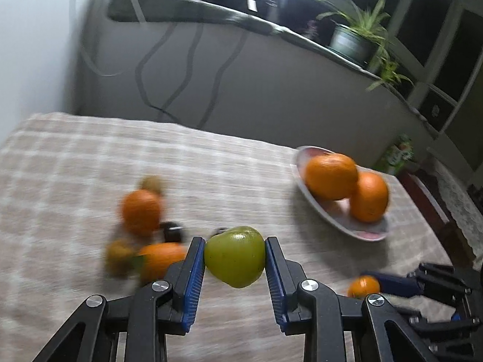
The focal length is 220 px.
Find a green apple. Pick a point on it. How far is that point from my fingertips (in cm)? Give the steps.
Where the fingertips would meet: pixel (234, 244), depth ≈ 13.1 cm
Green apple: pixel (235, 256), depth ≈ 10.5 cm
Ahead = object depth - fingertip depth = 10.5 - 13.1 = -2.6 cm
Right of the fingertips ≈ 0.0 cm
Down from the fingertips ≈ -0.1 cm
Distance = √(ahead² + right² + down²) = √((-2.6)² + 0.0² + (-0.1)²) = 2.6 cm
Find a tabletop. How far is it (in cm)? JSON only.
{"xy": [58, 170], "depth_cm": 18.6}
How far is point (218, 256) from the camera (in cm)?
10.7
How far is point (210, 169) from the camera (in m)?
0.271
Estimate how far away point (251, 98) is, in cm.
59.3
